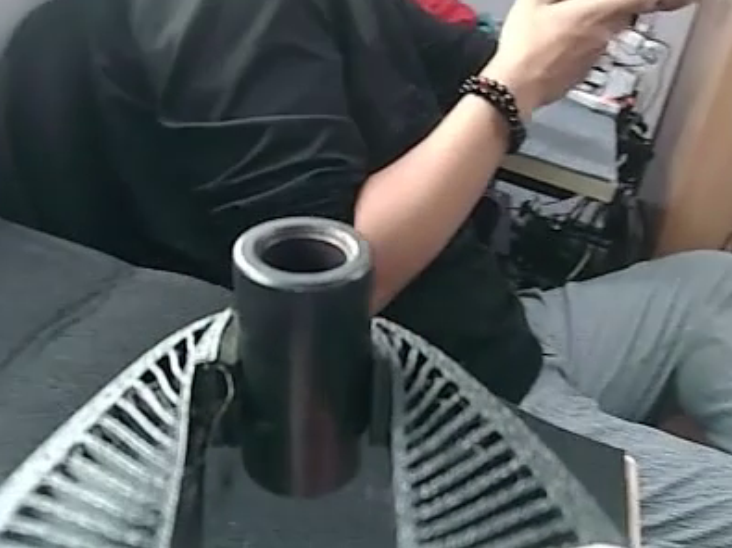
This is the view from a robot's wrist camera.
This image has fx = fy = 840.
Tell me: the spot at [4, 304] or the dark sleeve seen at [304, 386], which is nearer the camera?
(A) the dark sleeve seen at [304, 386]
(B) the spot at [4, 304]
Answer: A
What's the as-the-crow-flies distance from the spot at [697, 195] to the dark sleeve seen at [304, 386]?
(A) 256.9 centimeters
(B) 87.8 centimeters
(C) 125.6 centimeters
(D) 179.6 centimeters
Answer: C
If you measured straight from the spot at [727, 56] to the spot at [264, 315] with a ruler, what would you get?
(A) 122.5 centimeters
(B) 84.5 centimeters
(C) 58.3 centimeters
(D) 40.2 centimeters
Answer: A
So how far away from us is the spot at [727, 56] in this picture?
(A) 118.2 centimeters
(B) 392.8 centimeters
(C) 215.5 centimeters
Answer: A
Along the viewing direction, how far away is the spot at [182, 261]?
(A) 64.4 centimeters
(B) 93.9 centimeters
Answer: A
